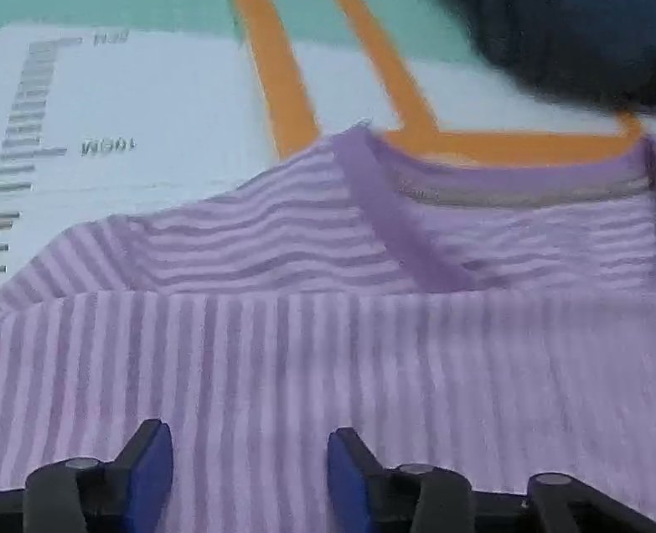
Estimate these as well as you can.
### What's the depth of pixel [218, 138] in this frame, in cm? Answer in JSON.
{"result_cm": 29.8}

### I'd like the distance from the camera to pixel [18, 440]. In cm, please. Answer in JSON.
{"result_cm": 16.2}

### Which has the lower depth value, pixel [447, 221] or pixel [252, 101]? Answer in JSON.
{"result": "pixel [447, 221]"}

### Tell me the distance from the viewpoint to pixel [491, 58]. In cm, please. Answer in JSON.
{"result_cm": 37.5}

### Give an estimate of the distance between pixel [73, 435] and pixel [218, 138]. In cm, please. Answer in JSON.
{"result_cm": 17.4}

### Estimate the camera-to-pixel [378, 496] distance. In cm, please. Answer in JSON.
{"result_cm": 10.3}

